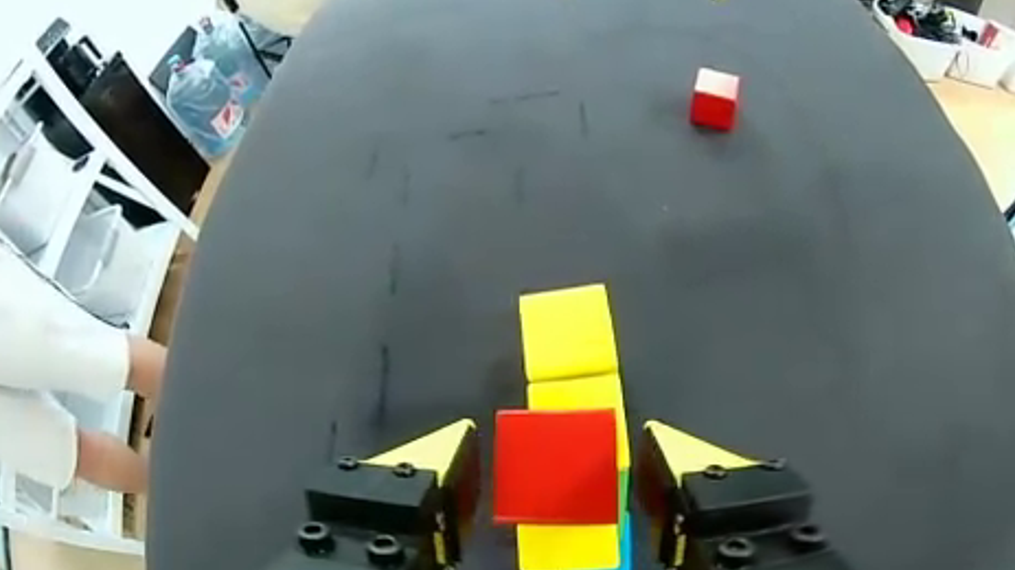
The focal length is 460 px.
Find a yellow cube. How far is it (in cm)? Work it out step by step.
Position in the image: (568, 329)
Opposite edges: (523, 339), (612, 327)
Size in pixels = √((612 − 523)² + (339 − 327)²) = 90 px
Physical size ≈ 3.0 cm
Distance from the camera = focal length × physical size / size in pixels = 460 × 3.0 / 90 = 15.3 cm
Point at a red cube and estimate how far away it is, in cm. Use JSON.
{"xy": [715, 88], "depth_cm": 28.9}
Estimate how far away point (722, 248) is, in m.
0.262
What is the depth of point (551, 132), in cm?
32.4
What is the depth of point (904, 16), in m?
1.261
